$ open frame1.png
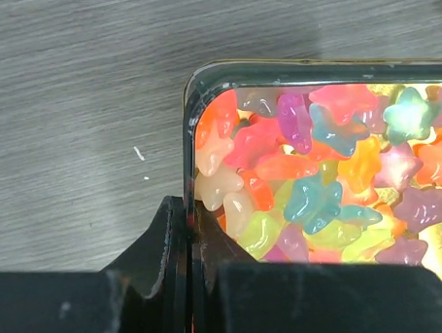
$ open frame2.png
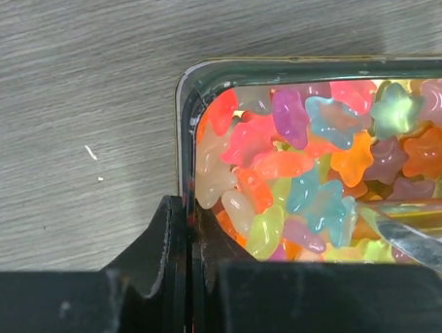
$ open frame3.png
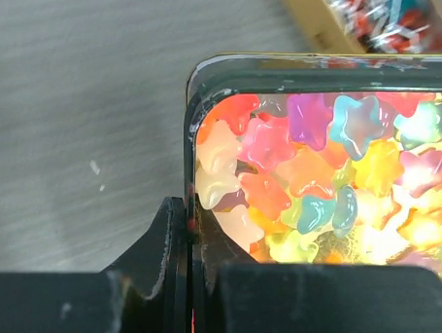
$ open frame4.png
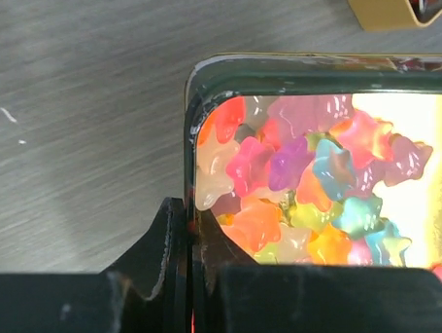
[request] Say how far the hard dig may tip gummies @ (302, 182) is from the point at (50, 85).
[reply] My estimate is 6.4 inches.
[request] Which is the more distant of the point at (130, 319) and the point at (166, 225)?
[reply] The point at (166, 225) lies farther out.
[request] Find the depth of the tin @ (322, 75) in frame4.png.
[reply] The tin @ (322, 75) in frame4.png sits about 4.7 inches away.
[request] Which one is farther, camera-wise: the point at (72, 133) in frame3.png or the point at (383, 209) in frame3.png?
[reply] I think the point at (72, 133) in frame3.png.
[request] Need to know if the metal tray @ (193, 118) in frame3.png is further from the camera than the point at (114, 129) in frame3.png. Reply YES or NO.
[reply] NO
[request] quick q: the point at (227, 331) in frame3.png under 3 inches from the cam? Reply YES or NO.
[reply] YES
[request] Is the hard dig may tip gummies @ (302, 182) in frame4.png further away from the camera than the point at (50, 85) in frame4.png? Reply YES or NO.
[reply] NO
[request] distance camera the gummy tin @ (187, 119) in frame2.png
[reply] It's 5.3 inches away.
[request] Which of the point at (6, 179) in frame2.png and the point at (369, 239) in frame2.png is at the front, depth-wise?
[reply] The point at (369, 239) in frame2.png is nearer.
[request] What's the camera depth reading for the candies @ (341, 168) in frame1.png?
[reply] Looks like 6.4 inches.
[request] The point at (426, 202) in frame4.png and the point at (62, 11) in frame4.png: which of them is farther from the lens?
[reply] The point at (62, 11) in frame4.png is more distant.
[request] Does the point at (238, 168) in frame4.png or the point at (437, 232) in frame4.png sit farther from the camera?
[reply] Farther: the point at (437, 232) in frame4.png
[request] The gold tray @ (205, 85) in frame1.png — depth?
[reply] I'd say 5.3 inches.
